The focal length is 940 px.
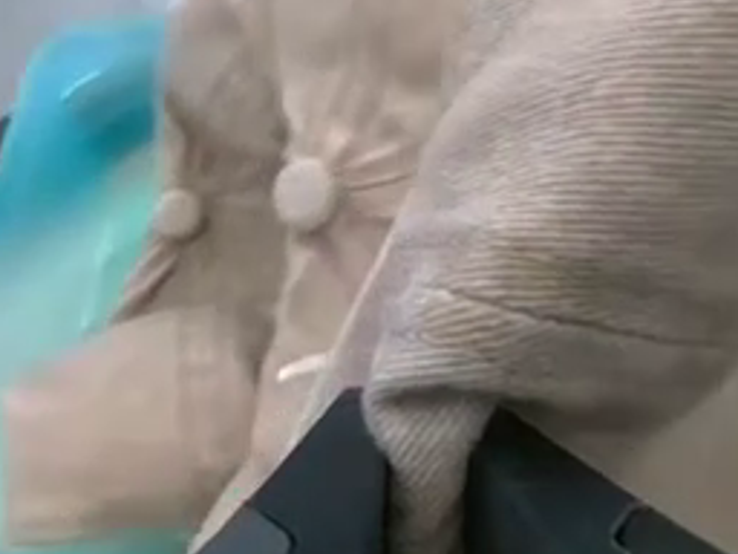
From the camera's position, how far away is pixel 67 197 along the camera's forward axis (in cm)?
34.8

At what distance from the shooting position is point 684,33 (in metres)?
0.08

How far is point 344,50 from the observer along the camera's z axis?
0.19m

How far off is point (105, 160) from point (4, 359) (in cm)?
8.7

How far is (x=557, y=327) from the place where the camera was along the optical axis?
0.299 feet

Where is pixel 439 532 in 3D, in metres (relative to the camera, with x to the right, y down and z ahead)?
(0.007, 0.025, 0.090)

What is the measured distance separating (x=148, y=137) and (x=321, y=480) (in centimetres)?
30.2

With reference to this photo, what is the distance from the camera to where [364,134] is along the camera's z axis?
0.19m

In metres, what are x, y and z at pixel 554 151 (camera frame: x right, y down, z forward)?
(0.017, -0.012, 0.089)

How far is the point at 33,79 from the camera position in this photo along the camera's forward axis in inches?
12.53

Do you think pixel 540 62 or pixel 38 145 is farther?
pixel 38 145

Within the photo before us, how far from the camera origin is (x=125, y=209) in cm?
35.2

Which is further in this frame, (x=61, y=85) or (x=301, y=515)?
(x=61, y=85)

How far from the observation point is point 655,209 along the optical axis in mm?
88

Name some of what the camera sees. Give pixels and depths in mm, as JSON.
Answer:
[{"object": "teal bin", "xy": [24, 330], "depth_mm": 328}]

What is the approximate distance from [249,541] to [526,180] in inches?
1.70
